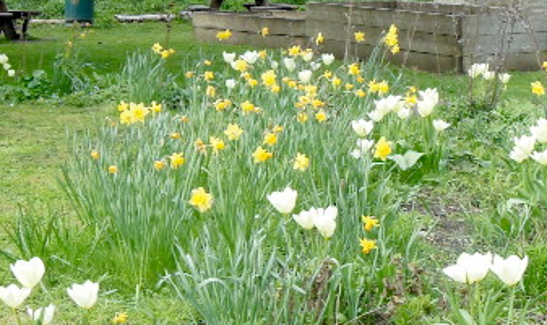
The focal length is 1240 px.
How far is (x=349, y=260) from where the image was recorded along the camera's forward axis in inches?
177

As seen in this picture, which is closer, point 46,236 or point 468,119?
point 46,236

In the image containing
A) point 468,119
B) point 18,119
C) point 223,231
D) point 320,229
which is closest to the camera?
point 320,229

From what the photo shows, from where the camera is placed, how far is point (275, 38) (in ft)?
51.2

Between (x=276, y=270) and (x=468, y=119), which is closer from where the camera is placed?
(x=276, y=270)

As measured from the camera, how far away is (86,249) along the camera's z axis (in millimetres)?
5026

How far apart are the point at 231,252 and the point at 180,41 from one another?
13262 millimetres

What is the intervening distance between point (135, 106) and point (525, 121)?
3125 millimetres

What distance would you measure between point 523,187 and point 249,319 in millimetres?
2351

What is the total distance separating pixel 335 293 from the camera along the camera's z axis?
14.0 feet

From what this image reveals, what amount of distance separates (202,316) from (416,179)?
2744 mm

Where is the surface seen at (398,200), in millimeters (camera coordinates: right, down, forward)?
(559, 171, 5504)

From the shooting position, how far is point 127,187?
492 centimetres

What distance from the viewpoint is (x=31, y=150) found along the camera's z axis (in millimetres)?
8317

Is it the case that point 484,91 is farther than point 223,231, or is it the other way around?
point 484,91

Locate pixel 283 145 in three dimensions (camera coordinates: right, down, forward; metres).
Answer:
(0.05, -0.08, 5.99)

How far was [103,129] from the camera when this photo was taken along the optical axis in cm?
627

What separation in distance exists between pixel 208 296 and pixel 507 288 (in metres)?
1.26

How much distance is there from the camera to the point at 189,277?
4.57m

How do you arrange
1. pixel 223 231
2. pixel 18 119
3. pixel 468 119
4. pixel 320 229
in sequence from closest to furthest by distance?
pixel 320 229, pixel 223 231, pixel 468 119, pixel 18 119

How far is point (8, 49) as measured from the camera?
15659mm

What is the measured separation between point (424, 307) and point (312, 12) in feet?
33.8

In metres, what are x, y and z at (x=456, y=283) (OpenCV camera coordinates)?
(0.71, 0.47, 4.78)
